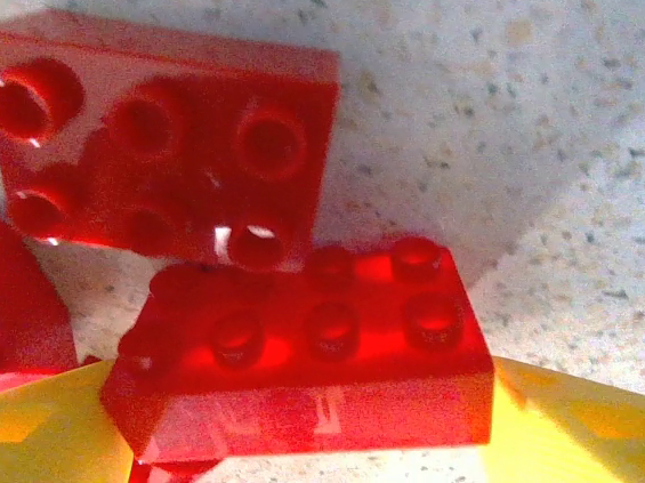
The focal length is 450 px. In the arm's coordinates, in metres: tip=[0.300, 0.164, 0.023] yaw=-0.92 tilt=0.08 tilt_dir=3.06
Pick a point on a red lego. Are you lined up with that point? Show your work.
Red lego: at (308, 352)
Where the gripper would land: (304, 379)
Offset right in the picture ≈ 0.002 m
Offset up in the picture ≈ 0.020 m
Picture right, in the arm's axes = (cos(yaw), sin(yaw)) = (cos(-0.92), sin(-0.92)) = (0.606, -0.796)
Picture up, in the arm's axes = (-sin(yaw), cos(yaw)) = (0.796, 0.606)
Move = offset right × picture right + offset up × picture up = 0.002 × (0.606, -0.796) + 0.020 × (0.796, 0.606) = (0.017, 0.011) m
Goal = tip + move = (0.300, 0.164) + (0.017, 0.011) = (0.317, 0.175) m
Distance to move = √(0.017² + 0.011²) = 0.02025 m
Lined up (within 0.02 m)? 0.02025 ≥ 0.02, so no
